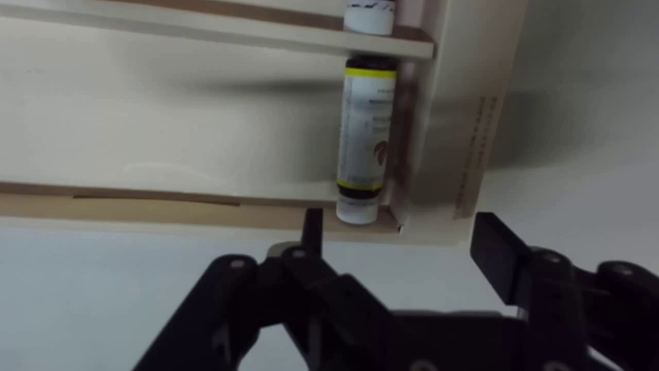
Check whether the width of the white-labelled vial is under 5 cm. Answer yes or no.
yes
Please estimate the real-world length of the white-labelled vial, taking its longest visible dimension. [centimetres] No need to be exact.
8 cm
